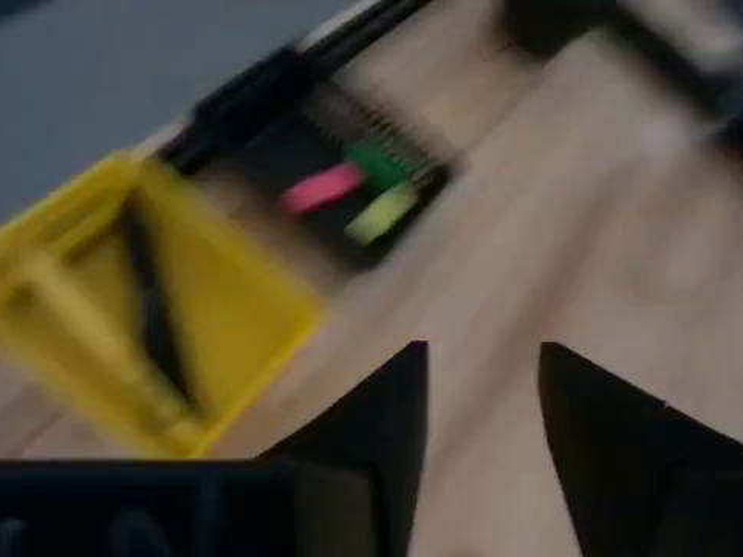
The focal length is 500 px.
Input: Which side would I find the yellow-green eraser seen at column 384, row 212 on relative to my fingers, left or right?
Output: Left.
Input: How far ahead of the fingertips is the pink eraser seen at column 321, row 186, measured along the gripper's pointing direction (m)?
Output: 0.258 meters.
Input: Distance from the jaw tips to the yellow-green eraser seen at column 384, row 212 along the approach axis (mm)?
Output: 258 millimeters.
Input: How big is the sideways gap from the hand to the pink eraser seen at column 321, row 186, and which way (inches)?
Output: Left by 3.9 inches.
